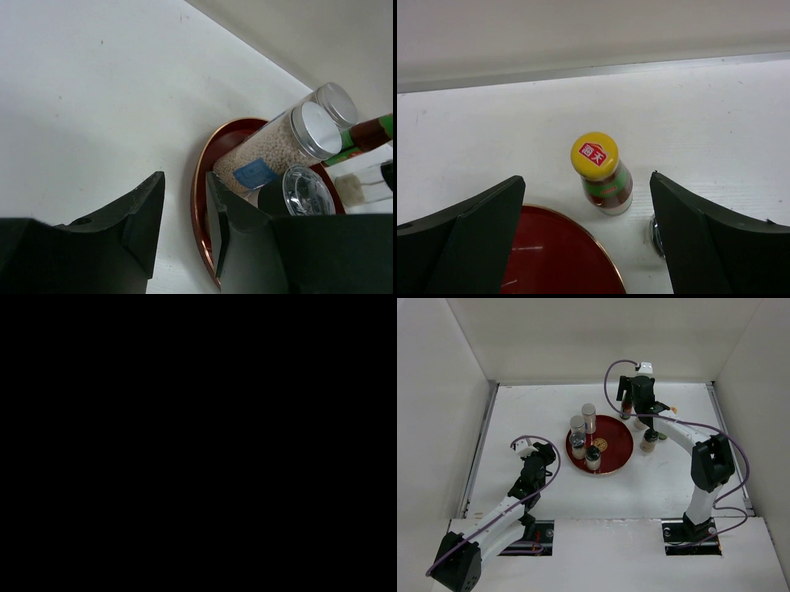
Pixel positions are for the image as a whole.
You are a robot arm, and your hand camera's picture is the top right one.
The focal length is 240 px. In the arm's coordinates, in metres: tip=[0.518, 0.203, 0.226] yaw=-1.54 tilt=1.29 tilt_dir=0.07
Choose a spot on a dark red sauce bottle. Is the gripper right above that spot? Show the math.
Dark red sauce bottle: at (606, 185)
Going straight down, the gripper lands at: (605, 209)
Offset right in the image ≈ 0.007 m
Offset up in the image ≈ 0.008 m
Image right, in the arm's axes = (cos(yaw), sin(yaw)) = (cos(-1.54), sin(-1.54)) = (0.031, -1.000)
Image up, in the arm's axes = (-sin(yaw), cos(yaw)) = (1.000, 0.031)
Move = offset right × image right + offset up × image up = 0.007 × (0.031, -1.000) + 0.008 × (1.000, 0.031) = (0.008, -0.007) m
New position = tip + move = (0.518, 0.203) + (0.008, -0.007) = (0.526, 0.196) m
Distance to move = √(0.008² + (-0.007)²) = 0.011 m
Lined up (within 0.02 m)? 0.011 < 0.02, so yes
